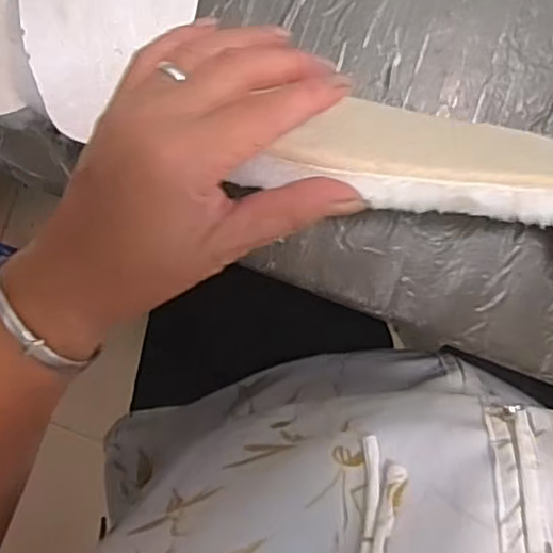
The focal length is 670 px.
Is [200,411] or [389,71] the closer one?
[389,71]

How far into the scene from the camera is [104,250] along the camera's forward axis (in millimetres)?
254

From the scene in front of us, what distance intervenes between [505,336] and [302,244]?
0.381 feet

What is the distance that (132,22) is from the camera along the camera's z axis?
1.083 feet

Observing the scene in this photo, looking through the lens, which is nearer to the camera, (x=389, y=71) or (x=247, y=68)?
(x=247, y=68)

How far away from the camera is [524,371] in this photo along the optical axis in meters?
0.375

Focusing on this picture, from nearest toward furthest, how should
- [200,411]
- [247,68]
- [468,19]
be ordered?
1. [247,68]
2. [468,19]
3. [200,411]

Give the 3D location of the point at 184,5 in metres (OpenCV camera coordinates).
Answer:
(-0.049, -0.144, 0.334)

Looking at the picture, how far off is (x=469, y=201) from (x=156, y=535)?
17.3 cm

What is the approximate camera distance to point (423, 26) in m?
0.350

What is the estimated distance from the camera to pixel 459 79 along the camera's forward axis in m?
0.353

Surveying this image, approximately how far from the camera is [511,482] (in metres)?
0.260

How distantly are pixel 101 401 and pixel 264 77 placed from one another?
323 millimetres

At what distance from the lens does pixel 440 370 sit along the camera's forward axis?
40.2cm

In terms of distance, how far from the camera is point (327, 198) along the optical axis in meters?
0.258

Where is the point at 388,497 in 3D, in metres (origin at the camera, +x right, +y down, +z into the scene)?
(0.038, 0.073, 0.255)

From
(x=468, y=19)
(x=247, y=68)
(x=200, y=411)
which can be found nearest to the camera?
(x=247, y=68)

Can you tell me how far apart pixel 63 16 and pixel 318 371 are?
0.827 feet

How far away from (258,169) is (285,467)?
11.4cm

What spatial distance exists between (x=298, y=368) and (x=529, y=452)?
0.180m

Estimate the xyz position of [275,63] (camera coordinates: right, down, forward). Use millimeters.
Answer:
(0, -86, 259)

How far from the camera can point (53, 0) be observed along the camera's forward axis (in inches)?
12.54
